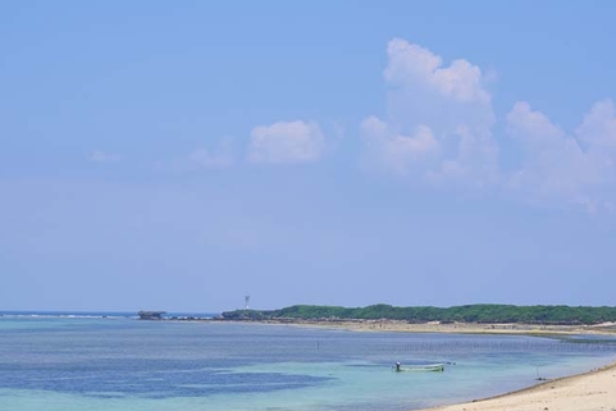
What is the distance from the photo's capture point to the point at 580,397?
41081 millimetres

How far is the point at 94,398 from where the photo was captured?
45.6m

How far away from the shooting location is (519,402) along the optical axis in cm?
4030

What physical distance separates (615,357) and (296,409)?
159 feet

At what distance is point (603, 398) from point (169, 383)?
2631cm

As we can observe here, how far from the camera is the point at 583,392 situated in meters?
43.8

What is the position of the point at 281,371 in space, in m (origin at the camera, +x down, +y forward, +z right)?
(12.15, 64.13, -1.97)

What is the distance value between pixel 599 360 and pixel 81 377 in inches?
1750

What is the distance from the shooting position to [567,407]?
121 feet

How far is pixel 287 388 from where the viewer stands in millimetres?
50680

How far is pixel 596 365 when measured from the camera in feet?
230

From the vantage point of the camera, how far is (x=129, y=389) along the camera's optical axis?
5033 cm

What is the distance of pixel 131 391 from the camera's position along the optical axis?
49545 millimetres

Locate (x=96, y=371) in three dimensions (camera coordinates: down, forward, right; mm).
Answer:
(12132, 64029, -15410)

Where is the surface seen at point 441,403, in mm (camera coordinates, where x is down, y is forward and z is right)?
(9766, 43286, 6556)
